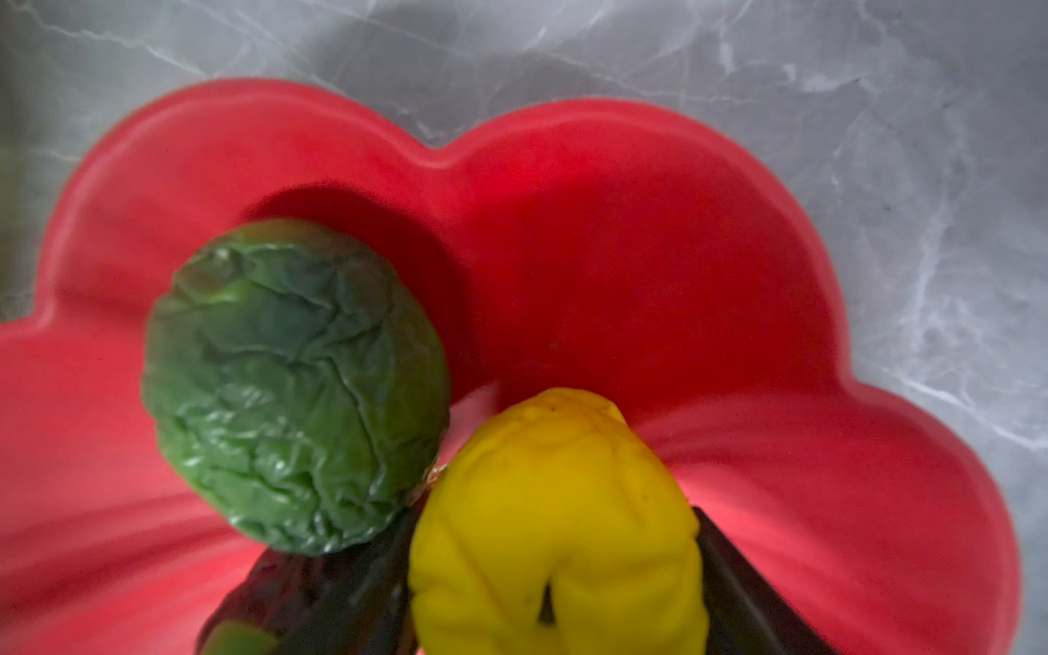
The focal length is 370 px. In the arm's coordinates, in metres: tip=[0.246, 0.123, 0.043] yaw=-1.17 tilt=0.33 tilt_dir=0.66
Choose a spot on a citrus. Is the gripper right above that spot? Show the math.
Citrus: at (553, 499)
Spot straight below the gripper: (542, 527)
Error right in the image ≈ 0.005 m
Error up in the image ≈ 0.024 m
Image right, in the arm's axes = (cos(yaw), sin(yaw)) = (cos(-1.17), sin(-1.17)) = (0.390, -0.921)
Image up, in the arm's axes = (-sin(yaw), cos(yaw)) = (0.921, 0.390)
Move = error right × image right + error up × image up = 0.005 × (0.390, -0.921) + 0.024 × (0.921, 0.390) = (0.024, 0.005) m
Goal = tip + move = (0.246, 0.123) + (0.024, 0.005) = (0.270, 0.128) m
Distance to move = √(0.024² + 0.005²) = 0.025 m
Lined up (within 0.02 m)? 0.025 ≥ 0.02, so no
